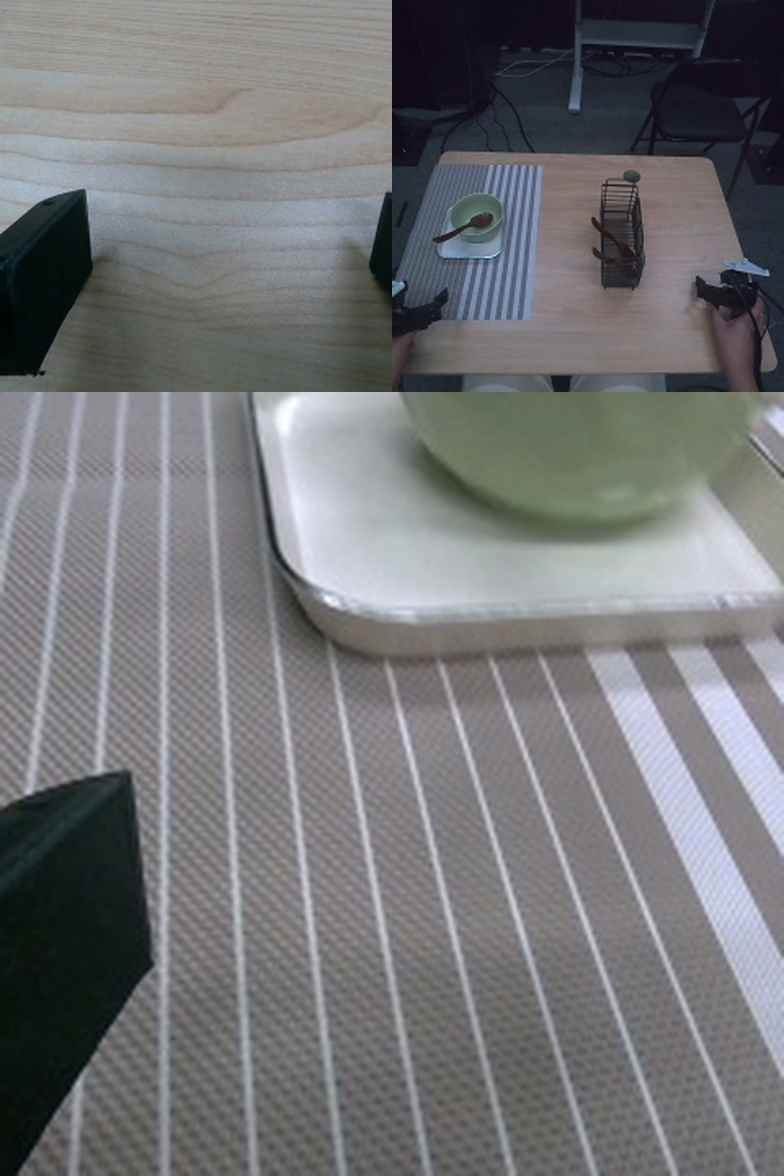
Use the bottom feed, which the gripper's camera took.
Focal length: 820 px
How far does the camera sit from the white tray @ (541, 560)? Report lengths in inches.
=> Estimated at 8.9 inches.
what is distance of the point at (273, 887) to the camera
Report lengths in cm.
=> Roughly 15.8 centimeters.
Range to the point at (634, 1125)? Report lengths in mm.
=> It's 131 millimeters away.
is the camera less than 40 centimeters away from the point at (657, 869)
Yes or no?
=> yes
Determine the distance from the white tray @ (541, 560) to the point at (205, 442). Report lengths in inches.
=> It's about 4.5 inches.
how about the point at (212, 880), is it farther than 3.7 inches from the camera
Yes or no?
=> yes
